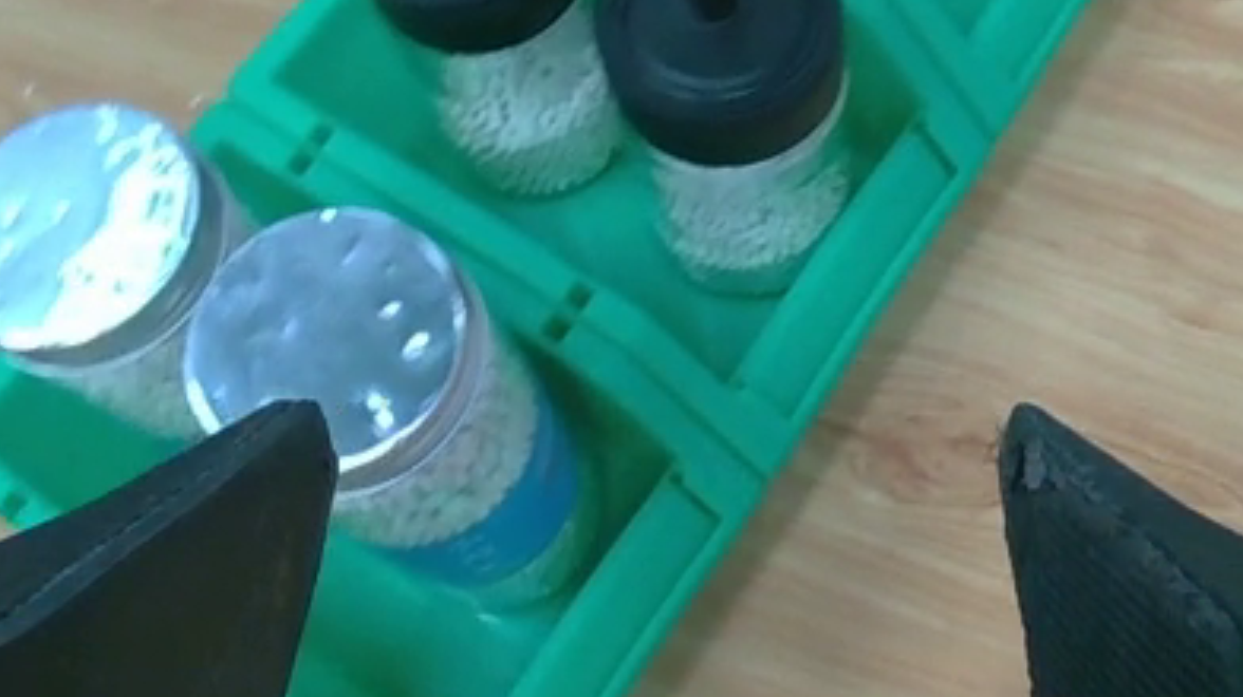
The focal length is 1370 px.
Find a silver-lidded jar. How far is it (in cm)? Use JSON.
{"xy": [96, 223], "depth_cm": 28.0}
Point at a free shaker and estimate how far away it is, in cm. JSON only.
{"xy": [721, 11], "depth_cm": 32.5}
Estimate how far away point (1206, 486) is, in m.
0.385
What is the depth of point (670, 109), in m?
0.327
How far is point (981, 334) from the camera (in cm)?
41.0
